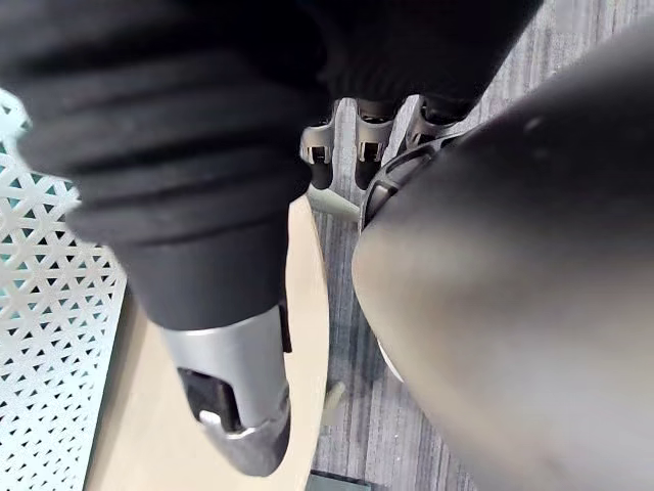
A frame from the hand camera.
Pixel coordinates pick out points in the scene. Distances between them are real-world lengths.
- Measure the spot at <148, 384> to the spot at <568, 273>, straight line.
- 27.5 cm
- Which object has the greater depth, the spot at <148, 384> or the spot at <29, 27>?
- the spot at <148, 384>
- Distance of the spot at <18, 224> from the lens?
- 15.8 cm
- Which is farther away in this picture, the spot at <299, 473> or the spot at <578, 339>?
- the spot at <299, 473>
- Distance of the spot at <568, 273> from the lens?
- 6.2 cm
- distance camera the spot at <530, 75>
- 54.1 cm
